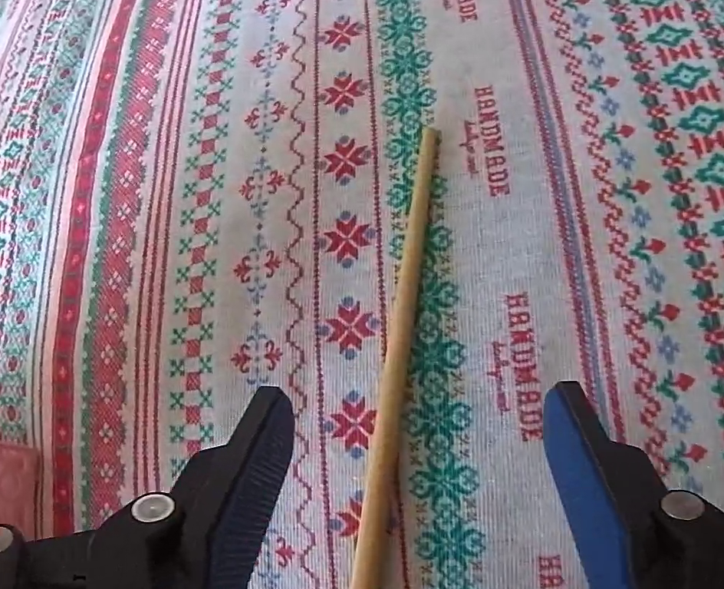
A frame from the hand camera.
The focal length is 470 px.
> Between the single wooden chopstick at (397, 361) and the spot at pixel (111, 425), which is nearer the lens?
The closer one is the single wooden chopstick at (397, 361).
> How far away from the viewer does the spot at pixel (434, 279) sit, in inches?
The depth is 6.5 inches.
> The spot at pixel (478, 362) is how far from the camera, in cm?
Estimated at 15.4 centimeters.
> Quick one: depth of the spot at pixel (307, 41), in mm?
Around 209 millimeters.
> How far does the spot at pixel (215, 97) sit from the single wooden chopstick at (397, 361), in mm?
Close to 135 millimeters.
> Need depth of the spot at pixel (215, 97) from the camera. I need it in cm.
It's 21.8 centimeters away.
